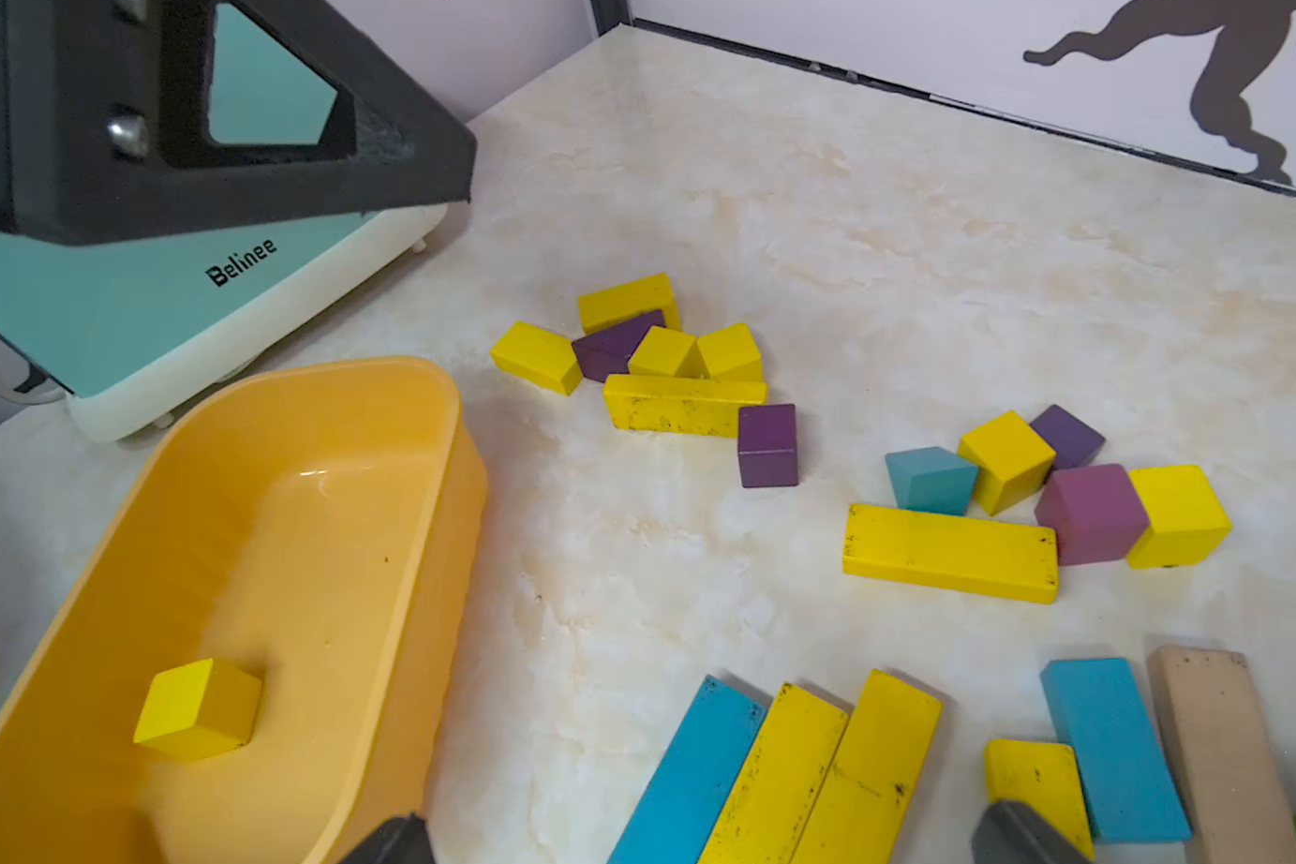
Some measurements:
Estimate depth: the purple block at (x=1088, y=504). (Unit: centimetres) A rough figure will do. 27
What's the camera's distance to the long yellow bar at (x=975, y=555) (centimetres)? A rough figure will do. 28
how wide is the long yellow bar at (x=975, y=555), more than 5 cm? nope
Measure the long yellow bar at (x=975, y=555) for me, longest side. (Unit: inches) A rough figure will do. 4
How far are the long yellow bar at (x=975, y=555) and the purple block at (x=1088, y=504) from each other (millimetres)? 50
